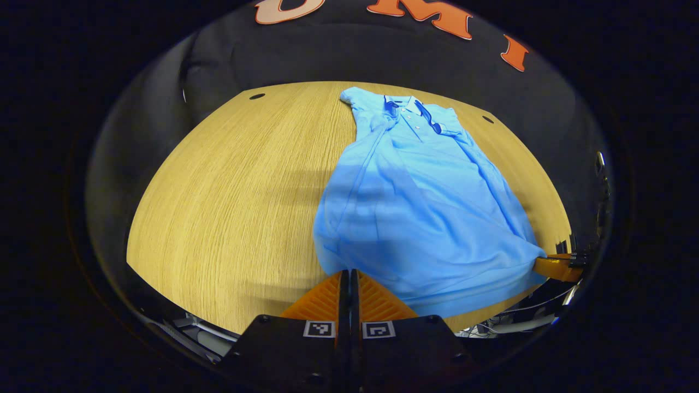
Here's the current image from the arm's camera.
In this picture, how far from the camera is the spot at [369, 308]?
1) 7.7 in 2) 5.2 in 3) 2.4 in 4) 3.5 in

4) 3.5 in

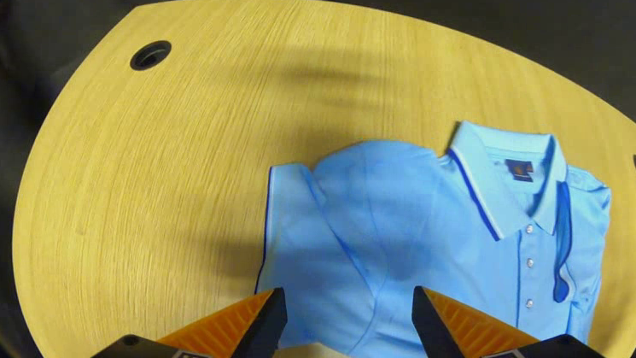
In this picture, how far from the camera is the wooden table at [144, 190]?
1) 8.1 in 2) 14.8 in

1) 8.1 in

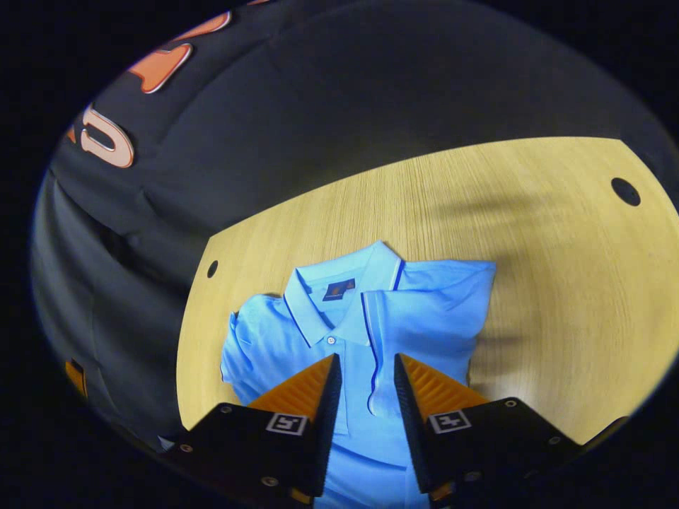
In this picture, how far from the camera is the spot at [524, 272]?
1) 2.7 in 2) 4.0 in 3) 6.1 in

3) 6.1 in

